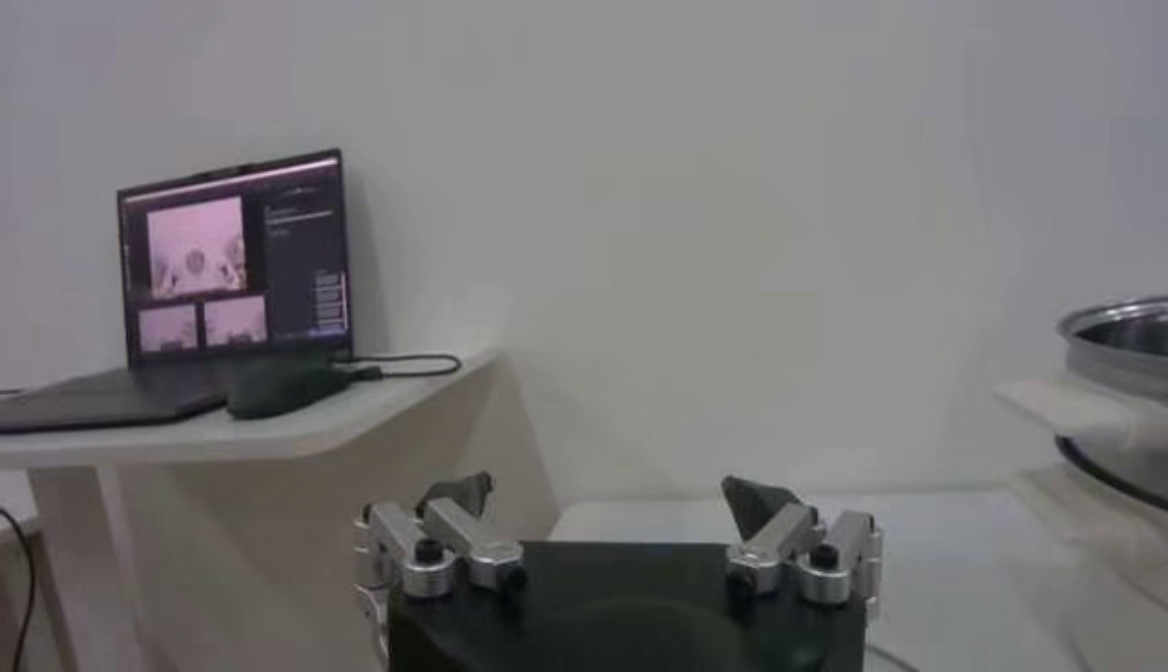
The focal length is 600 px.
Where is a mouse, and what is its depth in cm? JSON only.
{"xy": [289, 384], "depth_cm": 47.9}
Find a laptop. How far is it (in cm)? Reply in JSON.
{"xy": [232, 232], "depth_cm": 74.8}
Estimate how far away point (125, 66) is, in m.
0.783
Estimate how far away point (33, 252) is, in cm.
84.8
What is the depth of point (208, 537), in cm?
84.7
